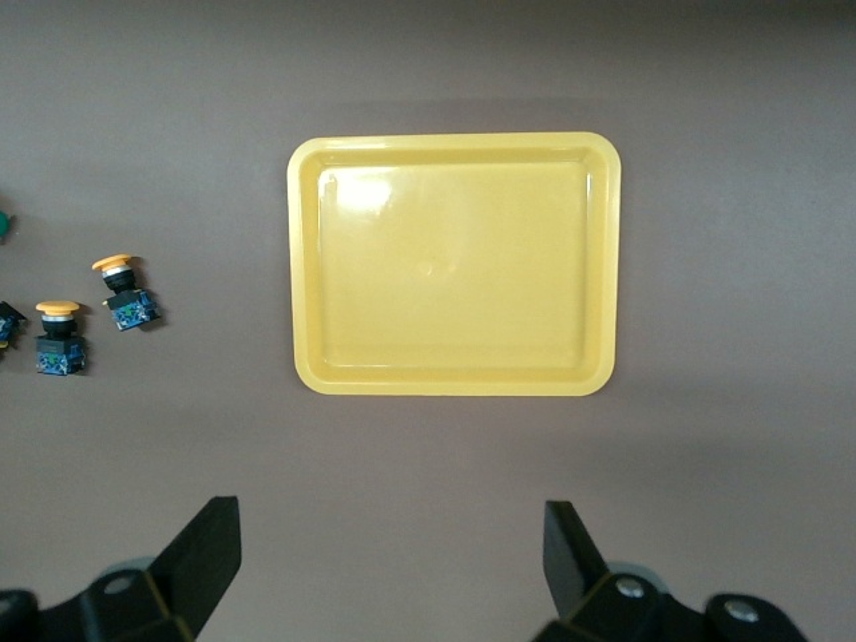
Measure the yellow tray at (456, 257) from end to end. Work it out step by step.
True size ≈ 33.5 cm
Endpoints: (292, 264), (617, 264)
Size in the image = 617 − 292 = 325 px
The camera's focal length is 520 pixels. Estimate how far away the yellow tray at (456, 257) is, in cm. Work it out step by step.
Distance = focal length × true size ÷ size in the image = 520 × 33.5 ÷ 325 = 53.6 cm
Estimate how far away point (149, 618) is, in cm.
9.6
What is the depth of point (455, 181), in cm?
54.2
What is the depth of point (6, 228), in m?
0.575
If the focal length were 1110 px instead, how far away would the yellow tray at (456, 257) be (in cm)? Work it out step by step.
Distance = focal length × true size ÷ size in the image = 1110 × 33.5 ÷ 325 = 114.4 cm
